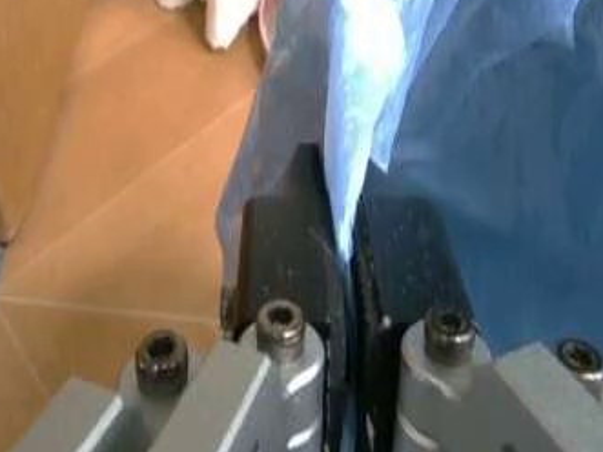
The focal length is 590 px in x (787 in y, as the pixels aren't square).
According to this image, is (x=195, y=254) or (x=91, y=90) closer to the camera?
(x=195, y=254)

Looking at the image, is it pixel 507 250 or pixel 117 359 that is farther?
pixel 117 359

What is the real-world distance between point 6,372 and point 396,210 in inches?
18.92

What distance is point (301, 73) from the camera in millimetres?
136

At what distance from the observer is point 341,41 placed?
0.357 ft

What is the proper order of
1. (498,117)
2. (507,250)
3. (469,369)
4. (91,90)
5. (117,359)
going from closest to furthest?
(469,369) < (498,117) < (507,250) < (117,359) < (91,90)

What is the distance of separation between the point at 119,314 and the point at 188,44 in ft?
0.957

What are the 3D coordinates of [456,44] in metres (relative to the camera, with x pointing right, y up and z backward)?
(0.050, 0.044, -0.189)

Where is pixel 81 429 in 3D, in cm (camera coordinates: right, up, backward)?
(-2.9, -2.0, -7.9)

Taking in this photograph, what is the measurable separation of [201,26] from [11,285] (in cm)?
33.6

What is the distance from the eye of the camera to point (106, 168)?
0.610 meters

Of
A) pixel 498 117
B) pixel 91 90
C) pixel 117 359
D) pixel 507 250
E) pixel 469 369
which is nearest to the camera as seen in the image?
pixel 469 369

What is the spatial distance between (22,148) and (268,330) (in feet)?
1.720

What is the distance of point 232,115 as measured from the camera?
677mm

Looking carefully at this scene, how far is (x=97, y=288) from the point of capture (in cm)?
54.7

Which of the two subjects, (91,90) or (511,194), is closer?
(511,194)

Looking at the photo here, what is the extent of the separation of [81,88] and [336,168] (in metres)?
0.612

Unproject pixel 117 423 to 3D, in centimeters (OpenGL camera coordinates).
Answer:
(-2.5, -2.0, -8.2)

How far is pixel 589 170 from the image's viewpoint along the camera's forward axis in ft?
0.730

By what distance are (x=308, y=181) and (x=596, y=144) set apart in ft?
0.476

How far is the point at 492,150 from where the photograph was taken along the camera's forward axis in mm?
221

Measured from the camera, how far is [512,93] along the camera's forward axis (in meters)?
0.205

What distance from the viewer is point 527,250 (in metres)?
0.247
